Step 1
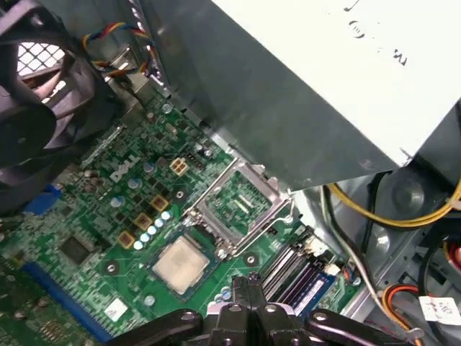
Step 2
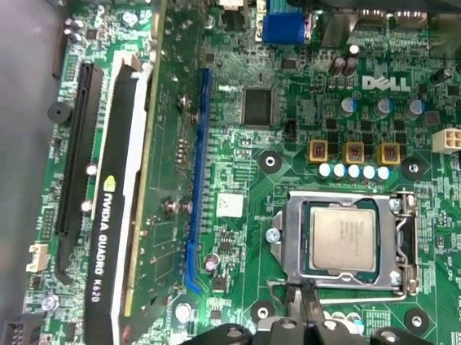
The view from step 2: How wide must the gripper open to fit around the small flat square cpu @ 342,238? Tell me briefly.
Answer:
32 mm wide.
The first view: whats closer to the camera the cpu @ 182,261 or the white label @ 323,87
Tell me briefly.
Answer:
The white label, I think.
